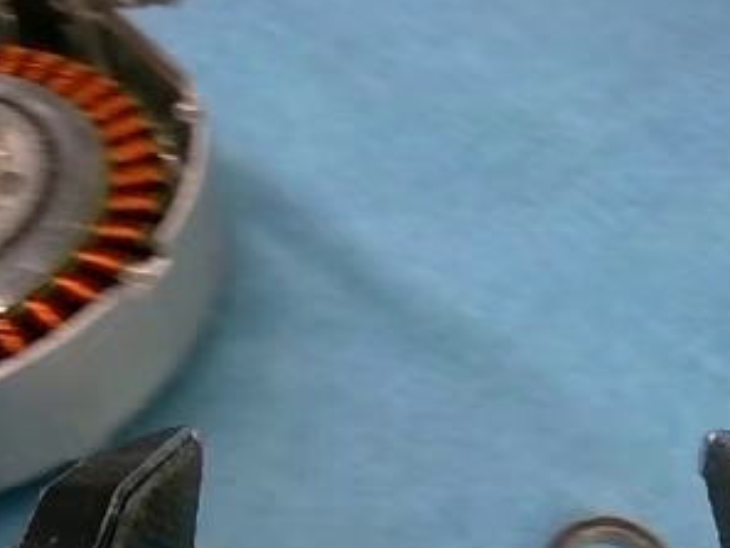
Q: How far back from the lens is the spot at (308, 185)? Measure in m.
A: 0.18 m
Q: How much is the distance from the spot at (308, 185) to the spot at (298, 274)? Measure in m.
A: 0.02 m
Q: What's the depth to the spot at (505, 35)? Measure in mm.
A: 216 mm
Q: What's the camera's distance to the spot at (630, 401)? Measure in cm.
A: 15 cm
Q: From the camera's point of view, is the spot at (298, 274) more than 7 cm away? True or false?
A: True
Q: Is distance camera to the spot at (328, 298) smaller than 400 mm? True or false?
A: True
